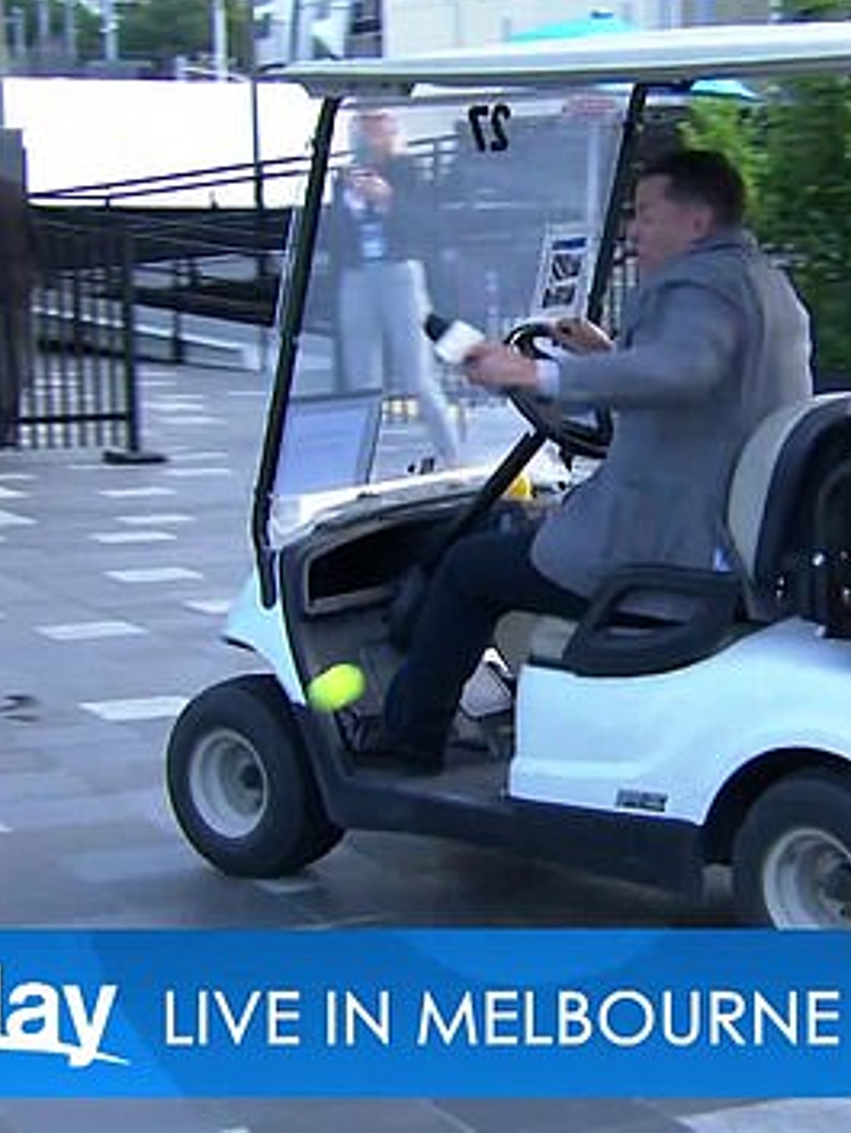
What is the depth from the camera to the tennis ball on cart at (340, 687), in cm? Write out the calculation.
Edge pixels: (307, 687), (367, 687)
Physical size across the line of sight ≈ 13.4 cm
Size in pixels = 367 - 307 = 60 px
Focal length ≈ 2430 px
Depth = focal length × physical size / size in pixels = 2430 × 13.4 / 60 = 542.7 cm
